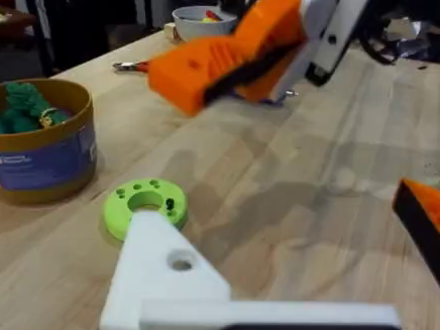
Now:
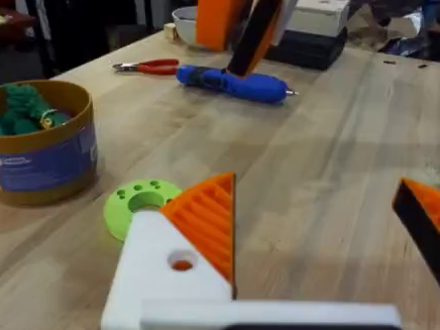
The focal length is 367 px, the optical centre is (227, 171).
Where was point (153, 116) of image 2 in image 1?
[153, 115]
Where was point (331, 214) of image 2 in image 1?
[330, 214]
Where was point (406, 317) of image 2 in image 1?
[405, 317]
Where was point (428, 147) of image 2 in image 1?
[428, 149]
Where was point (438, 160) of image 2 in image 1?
[437, 162]
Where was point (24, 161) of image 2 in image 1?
[24, 160]
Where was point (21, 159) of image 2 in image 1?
[21, 158]
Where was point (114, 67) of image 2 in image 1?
[114, 66]
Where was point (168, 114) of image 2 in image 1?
[167, 114]
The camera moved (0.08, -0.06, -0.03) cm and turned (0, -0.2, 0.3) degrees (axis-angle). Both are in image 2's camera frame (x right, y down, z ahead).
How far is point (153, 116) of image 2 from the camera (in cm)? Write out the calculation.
Same point in image 1: (153, 115)
Lens distortion: small
Without the rotation = (153, 115) rotated by (0, 0.2, -0.3) degrees = (154, 115)
Parallax in x = 154 - 153 = 1 px, too small to triangulate
Depth by eye ≈ 60.0 cm
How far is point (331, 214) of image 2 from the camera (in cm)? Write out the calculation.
Same point in image 1: (330, 214)
Lens distortion: small
Without the rotation = (330, 214) rotated by (0, 0.2, -0.3) degrees = (332, 213)
Parallax in x = 332 - 331 = 1 px, too small to triangulate
Depth by eye ≈ 42.1 cm
